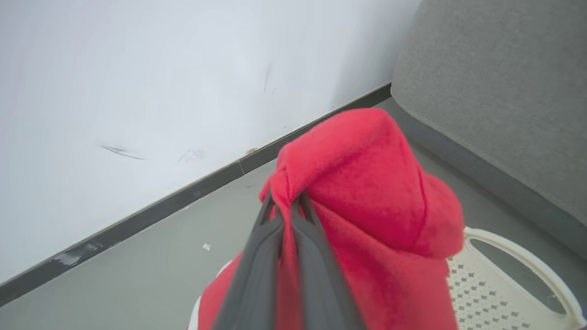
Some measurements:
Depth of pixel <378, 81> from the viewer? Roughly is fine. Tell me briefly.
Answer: The distance from the camera to pixel <378, 81> is 546mm.
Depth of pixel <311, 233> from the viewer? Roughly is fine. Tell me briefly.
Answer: The distance from the camera to pixel <311, 233> is 70mm.
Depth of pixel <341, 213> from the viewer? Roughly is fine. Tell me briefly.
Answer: The distance from the camera to pixel <341, 213> is 94mm.
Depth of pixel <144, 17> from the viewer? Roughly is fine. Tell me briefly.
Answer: The distance from the camera to pixel <144, 17> is 244mm.
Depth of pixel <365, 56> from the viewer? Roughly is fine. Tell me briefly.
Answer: The distance from the camera to pixel <365, 56> is 466mm.
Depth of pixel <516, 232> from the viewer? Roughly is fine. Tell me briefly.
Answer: The distance from the camera to pixel <516, 232> is 363mm.
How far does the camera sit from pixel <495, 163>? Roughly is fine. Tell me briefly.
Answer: The camera depth at pixel <495, 163> is 307mm.
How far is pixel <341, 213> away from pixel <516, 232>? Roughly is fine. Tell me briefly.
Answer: The distance from pixel <341, 213> to pixel <516, 232> is 451mm.
